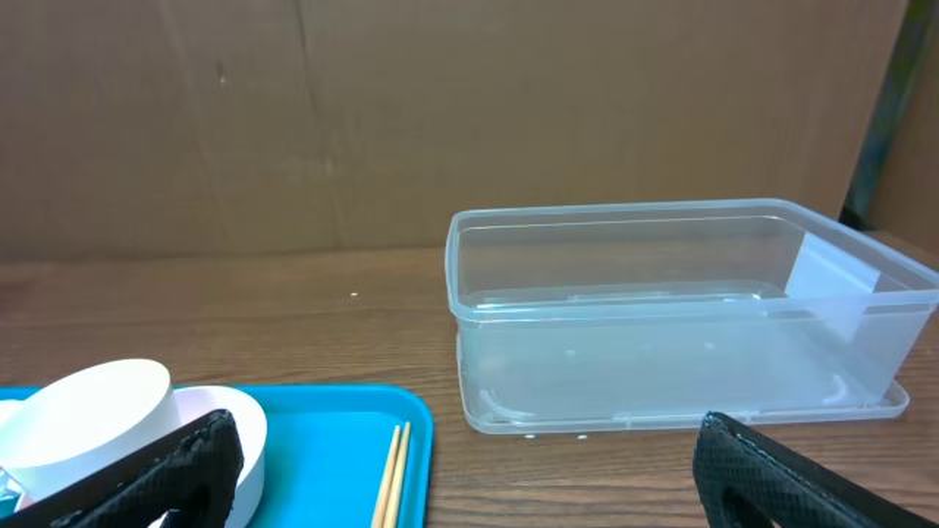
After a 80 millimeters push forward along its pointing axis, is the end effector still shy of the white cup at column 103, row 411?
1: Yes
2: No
1
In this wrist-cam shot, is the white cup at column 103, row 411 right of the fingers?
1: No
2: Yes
1
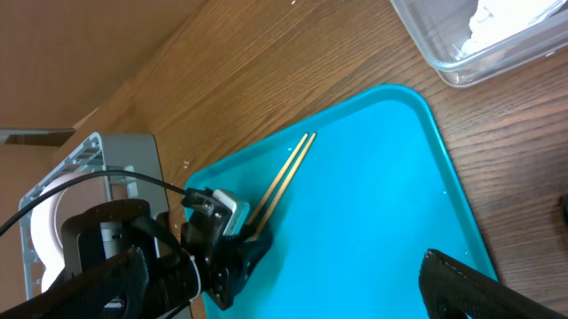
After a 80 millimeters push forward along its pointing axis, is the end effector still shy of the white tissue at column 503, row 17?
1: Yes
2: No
1
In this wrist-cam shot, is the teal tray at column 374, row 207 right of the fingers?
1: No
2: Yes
2
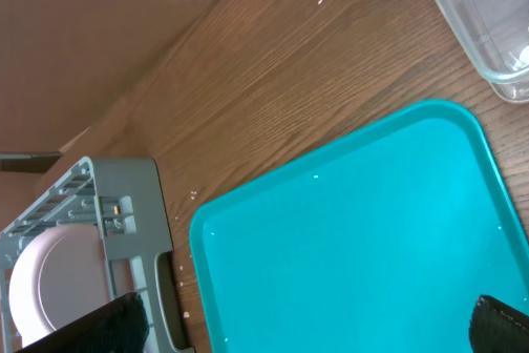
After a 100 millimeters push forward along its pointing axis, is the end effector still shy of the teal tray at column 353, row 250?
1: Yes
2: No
1
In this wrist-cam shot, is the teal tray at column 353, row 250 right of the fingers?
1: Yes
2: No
1
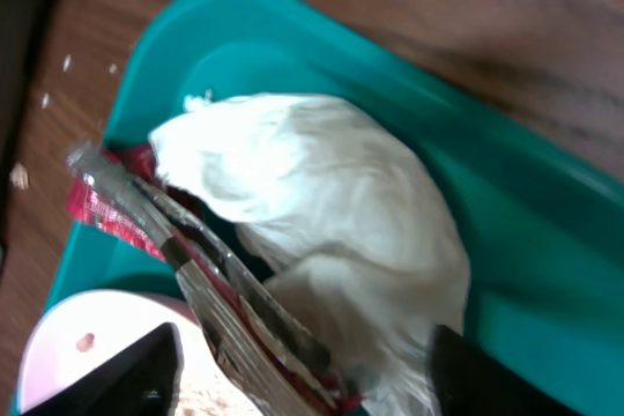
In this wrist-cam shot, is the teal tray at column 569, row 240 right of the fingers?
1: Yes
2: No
1
